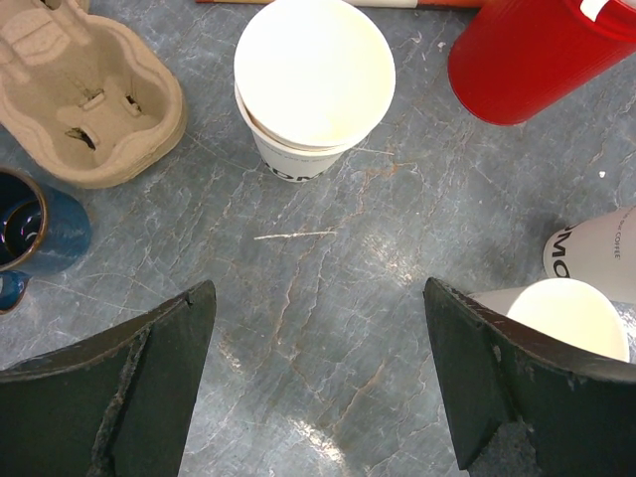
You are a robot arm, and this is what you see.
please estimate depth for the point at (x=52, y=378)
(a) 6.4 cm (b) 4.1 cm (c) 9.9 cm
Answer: a
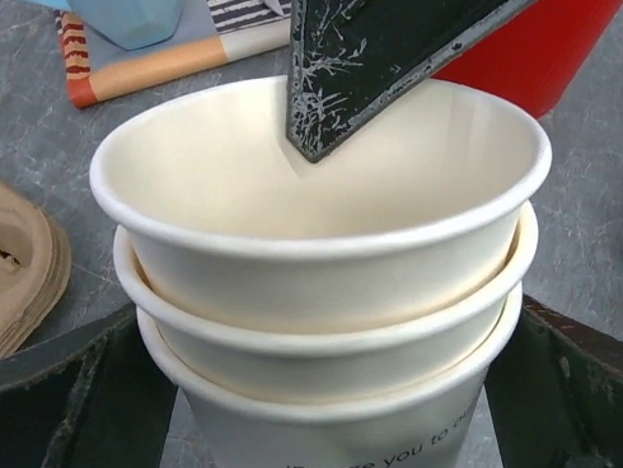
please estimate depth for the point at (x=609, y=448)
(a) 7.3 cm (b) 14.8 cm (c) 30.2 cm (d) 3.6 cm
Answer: a
